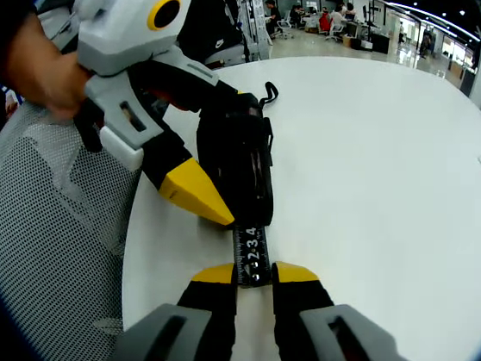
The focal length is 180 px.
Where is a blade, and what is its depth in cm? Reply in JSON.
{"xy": [252, 255], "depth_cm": 10.8}
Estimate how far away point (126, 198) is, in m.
0.19
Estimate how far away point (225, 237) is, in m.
0.14
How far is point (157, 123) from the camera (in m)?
0.09
